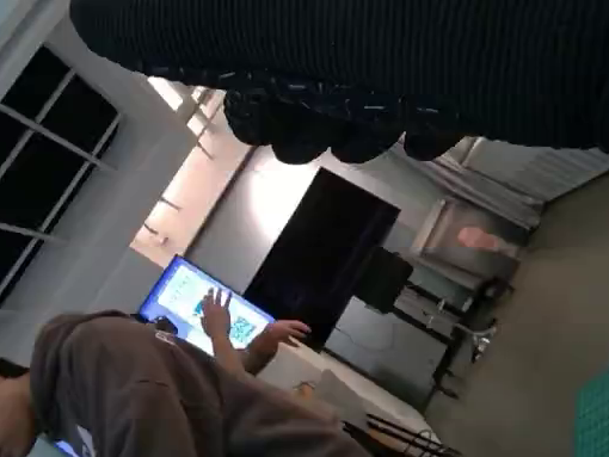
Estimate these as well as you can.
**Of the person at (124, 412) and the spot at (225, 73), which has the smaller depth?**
The spot at (225, 73)

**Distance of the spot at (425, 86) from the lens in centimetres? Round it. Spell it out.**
Seven centimetres

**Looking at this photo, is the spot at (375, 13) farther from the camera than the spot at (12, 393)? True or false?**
False

